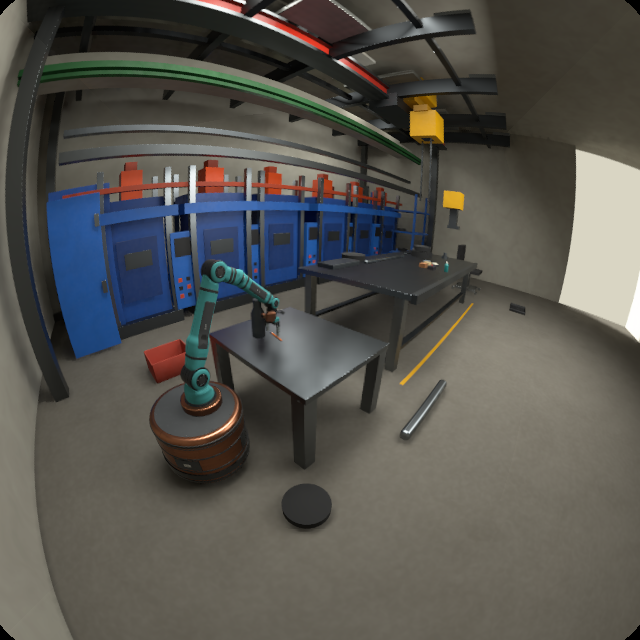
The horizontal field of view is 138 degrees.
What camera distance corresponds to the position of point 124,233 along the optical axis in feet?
8.894

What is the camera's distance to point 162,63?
5.711 feet

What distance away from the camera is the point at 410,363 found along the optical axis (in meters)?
2.784

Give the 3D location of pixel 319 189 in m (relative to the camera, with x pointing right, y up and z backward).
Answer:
(-0.010, 2.621, -4.919)

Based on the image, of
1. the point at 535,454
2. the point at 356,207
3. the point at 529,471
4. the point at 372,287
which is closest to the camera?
the point at 529,471

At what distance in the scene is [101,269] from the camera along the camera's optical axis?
7.737 ft

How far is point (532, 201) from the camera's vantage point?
5432 mm

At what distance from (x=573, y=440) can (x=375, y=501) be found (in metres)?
1.960

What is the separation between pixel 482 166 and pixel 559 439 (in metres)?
7.867

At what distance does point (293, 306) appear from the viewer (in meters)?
4.330

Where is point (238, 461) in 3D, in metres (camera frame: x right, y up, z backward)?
(-0.491, -0.853, -1.400)

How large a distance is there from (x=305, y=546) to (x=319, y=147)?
29.486 feet

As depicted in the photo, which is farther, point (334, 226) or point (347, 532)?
point (334, 226)

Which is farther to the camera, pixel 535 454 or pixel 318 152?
pixel 318 152

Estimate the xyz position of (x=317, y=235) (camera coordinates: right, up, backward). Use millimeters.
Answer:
(-51, 1738, -5299)

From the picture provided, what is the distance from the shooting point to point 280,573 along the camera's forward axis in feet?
2.858

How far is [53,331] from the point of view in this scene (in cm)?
297.1

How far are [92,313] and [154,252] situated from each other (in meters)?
1.203

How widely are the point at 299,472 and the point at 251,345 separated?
0.908 metres

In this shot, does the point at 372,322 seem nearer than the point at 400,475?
No

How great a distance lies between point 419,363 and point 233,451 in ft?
7.067

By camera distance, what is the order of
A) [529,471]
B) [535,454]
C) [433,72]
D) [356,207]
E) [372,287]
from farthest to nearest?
[356,207]
[433,72]
[372,287]
[535,454]
[529,471]

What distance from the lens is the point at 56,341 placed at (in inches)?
106.01
